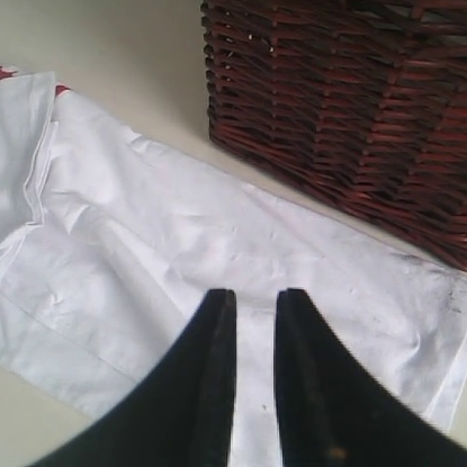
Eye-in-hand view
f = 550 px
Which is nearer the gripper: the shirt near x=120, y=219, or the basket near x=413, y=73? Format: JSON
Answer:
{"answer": "basket"}
